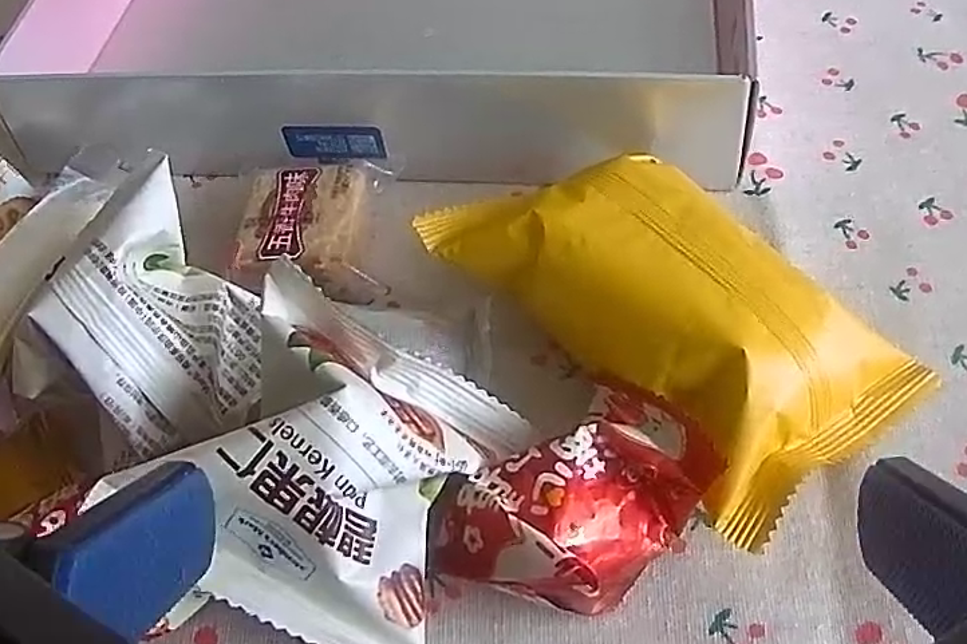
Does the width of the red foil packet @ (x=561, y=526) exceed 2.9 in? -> Nope.
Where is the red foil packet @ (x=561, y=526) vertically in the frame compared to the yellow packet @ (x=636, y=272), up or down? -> Down.
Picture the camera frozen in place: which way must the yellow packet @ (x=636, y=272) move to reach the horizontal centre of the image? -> Left.
